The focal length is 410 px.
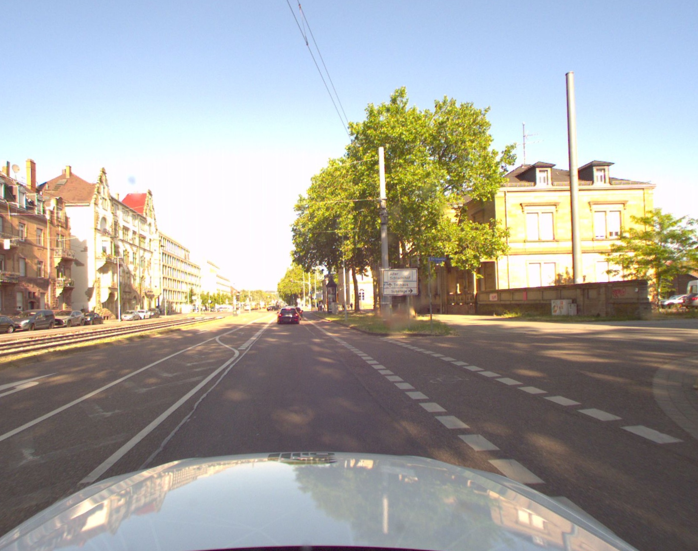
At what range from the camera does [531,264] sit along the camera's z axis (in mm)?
33569

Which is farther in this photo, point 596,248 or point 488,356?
point 596,248

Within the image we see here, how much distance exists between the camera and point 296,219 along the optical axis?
48.9 metres

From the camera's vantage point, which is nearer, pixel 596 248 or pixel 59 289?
pixel 596 248

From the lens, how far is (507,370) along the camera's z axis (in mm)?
8434

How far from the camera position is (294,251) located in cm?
4764

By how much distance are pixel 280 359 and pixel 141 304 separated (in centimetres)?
6936

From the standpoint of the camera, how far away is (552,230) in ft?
111

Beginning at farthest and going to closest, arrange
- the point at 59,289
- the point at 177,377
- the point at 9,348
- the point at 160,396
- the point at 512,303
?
the point at 59,289
the point at 512,303
the point at 9,348
the point at 177,377
the point at 160,396

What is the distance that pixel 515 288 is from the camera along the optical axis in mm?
27784

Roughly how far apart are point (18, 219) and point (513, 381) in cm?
4666

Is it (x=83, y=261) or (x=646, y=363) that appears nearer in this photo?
(x=646, y=363)

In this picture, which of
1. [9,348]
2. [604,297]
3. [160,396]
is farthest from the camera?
[604,297]

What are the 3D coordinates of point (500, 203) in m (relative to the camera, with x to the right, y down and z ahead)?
(11.14, -5.29, 33.26)

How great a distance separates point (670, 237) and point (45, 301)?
53020 mm

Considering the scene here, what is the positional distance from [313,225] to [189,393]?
33358mm

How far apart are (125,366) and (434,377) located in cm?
716

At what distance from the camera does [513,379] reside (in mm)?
7533

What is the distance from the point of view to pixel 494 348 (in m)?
11.7

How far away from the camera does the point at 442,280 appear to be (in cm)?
3867

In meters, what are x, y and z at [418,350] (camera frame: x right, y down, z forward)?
(1.89, 2.15, 12.09)

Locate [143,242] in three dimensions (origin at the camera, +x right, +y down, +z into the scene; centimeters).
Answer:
(-3851, -610, 7247)

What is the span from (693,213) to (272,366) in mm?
27288
